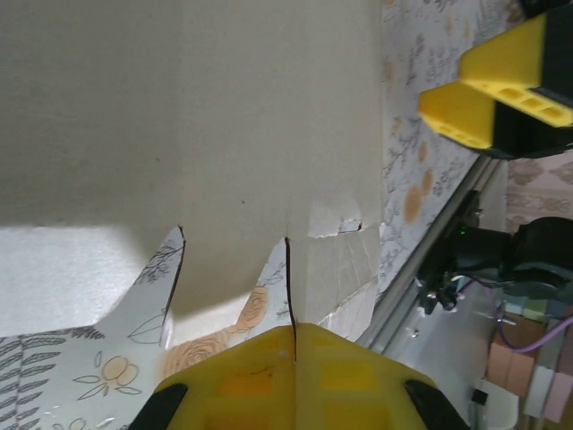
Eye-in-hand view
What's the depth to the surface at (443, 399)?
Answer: 5.8 centimetres
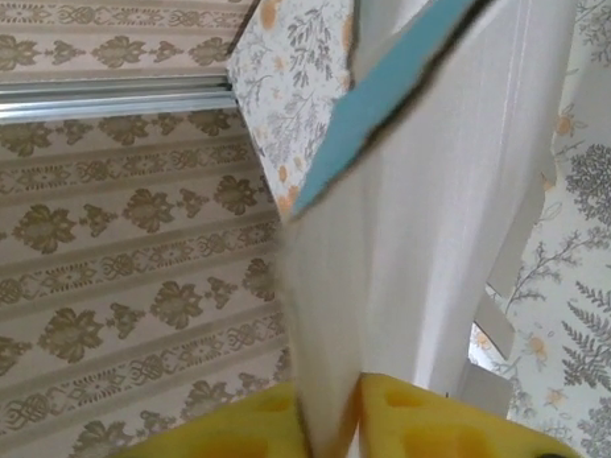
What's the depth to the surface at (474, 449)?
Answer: 6.9 centimetres
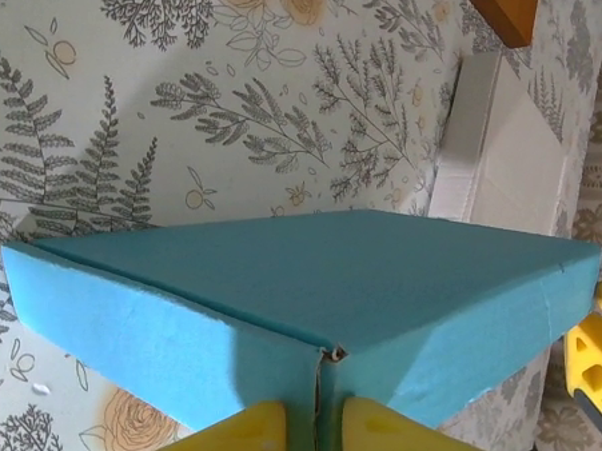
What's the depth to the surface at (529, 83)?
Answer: 49.4 centimetres
